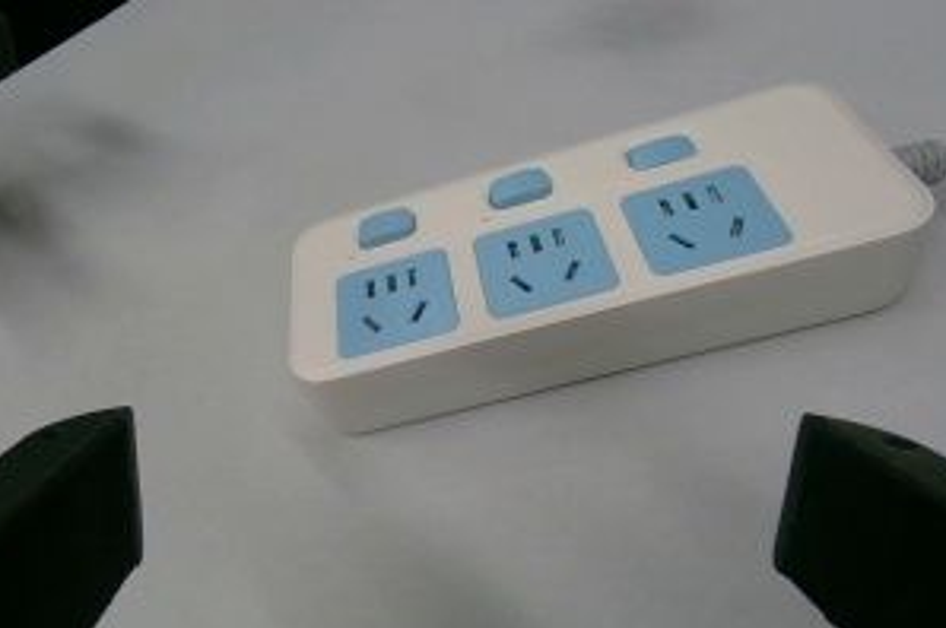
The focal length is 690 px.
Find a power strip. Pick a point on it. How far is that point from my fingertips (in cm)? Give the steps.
Where the fingertips would meet: at (440, 420), depth ≈ 11.2 cm
Power strip: at (712, 229), depth ≈ 17.7 cm
Forward = object depth − fingertip depth = 17.7 − 11.2 = 6.5 cm
Right of the fingertips ≈ 7.5 cm
Down from the fingertips ≈ -4.5 cm
Straight-line distance = √(forward² + right² + down²) = √(6.5² + 7.5² + (-4.5)²) = 10.9 cm
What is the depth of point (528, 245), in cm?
19.3
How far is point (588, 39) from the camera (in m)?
0.300
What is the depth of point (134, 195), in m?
0.345
